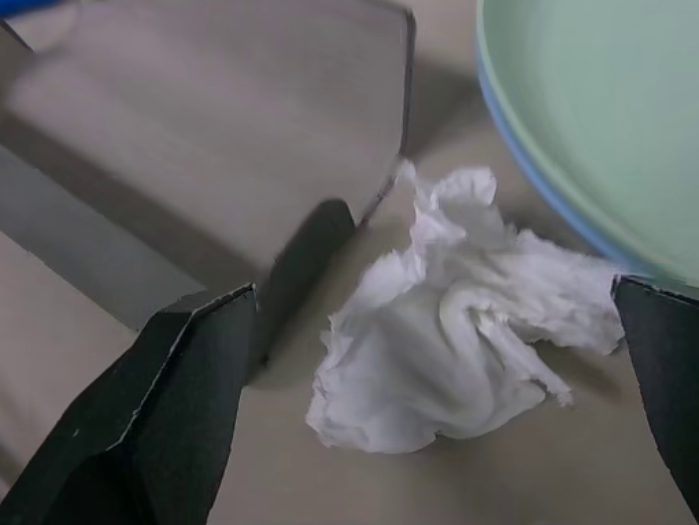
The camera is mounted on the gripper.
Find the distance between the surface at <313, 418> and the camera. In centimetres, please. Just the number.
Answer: 12.6
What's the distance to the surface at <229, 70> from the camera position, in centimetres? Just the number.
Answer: 18.7
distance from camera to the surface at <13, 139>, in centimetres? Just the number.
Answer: 19.0
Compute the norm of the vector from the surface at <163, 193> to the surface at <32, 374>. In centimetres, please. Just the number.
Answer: 6.3
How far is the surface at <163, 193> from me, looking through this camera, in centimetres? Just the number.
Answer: 17.2
